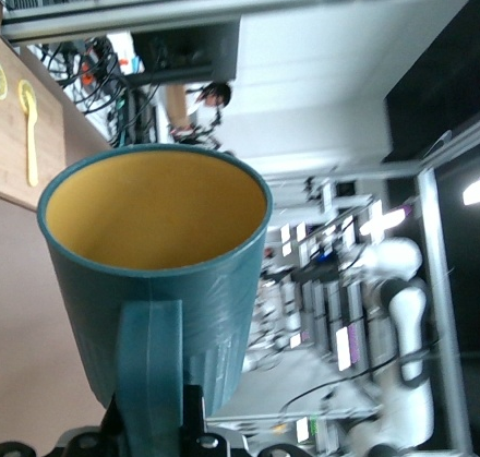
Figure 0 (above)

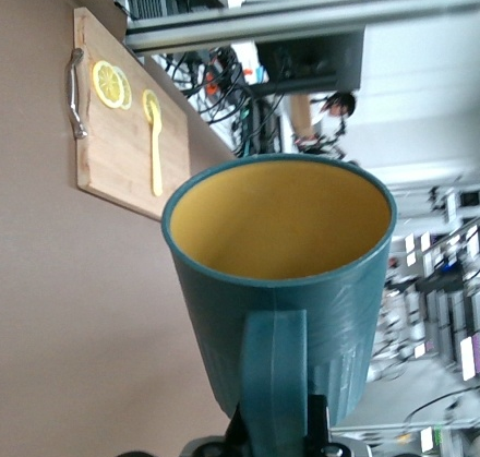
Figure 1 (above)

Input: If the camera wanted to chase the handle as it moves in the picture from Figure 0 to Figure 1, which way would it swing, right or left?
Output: right
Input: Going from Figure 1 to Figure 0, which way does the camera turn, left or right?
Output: right
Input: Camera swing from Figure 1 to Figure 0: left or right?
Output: right
